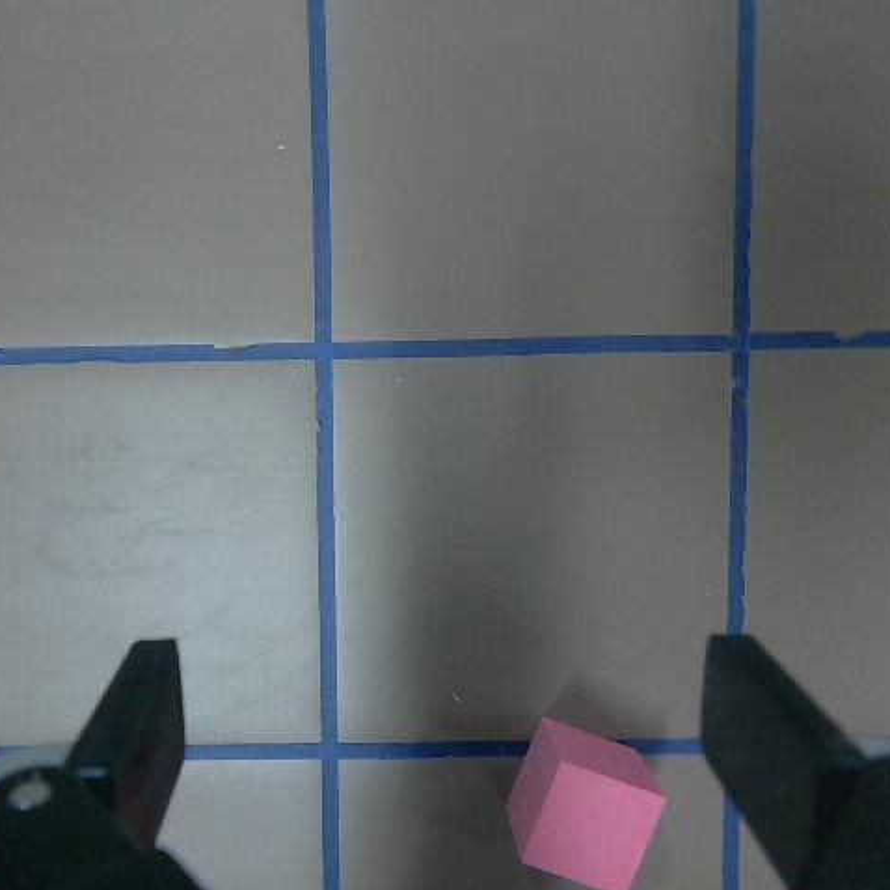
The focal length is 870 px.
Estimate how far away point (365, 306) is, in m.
0.501
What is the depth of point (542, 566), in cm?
51.2
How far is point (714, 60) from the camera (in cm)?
48.7
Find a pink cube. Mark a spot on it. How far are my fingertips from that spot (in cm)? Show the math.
Where the fingertips would meet: pixel (440, 655), depth ≈ 15.9 cm
Pink cube: pixel (583, 805), depth ≈ 45.9 cm
Forward = object depth − fingertip depth = 45.9 − 15.9 = 30.0 cm
Right of the fingertips ≈ 9.7 cm
Down from the fingertips ≈ 15.2 cm
Straight-line distance = √(forward² + right² + down²) = √(30.0² + 9.7² + 15.2²) = 35.0 cm
